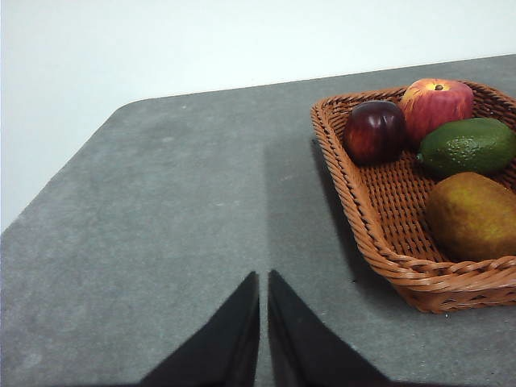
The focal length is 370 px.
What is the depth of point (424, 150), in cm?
33.8
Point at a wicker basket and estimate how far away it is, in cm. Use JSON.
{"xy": [380, 242], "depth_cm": 21.1}
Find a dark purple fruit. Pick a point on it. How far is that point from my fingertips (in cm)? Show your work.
Where the fingertips would meet: at (267, 281), depth ~ 12.3 cm
Dark purple fruit: at (374, 132), depth ~ 35.5 cm
Forward = object depth - fingertip depth = 35.5 - 12.3 = 23.2 cm
Right of the fingertips ~ 10.6 cm
Down from the fingertips ~ -8.9 cm
Straight-line distance = sqrt(forward**2 + right**2 + down**2) = sqrt(23.2**2 + 10.6**2 + (-8.9)**2) = 27.0 cm
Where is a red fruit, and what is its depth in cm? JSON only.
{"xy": [437, 107], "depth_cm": 35.2}
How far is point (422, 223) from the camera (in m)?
0.302
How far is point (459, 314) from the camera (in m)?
0.239
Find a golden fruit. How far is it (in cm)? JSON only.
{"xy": [472, 217], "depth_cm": 24.2}
